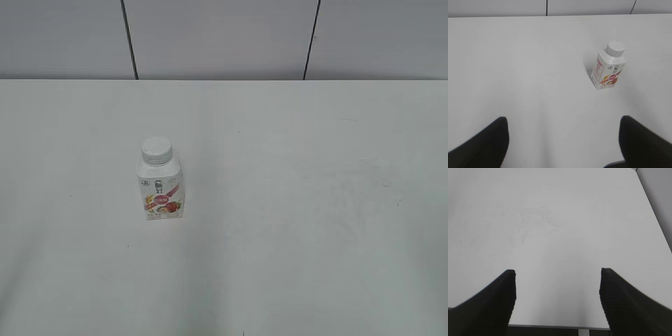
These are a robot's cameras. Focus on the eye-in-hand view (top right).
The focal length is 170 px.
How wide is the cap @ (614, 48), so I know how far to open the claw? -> Approx. 3.4 cm
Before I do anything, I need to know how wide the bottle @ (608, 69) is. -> Approx. 5.6 cm
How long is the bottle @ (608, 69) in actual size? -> Approx. 11.8 cm
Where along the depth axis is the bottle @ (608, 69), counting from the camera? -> Approx. 36.0 cm
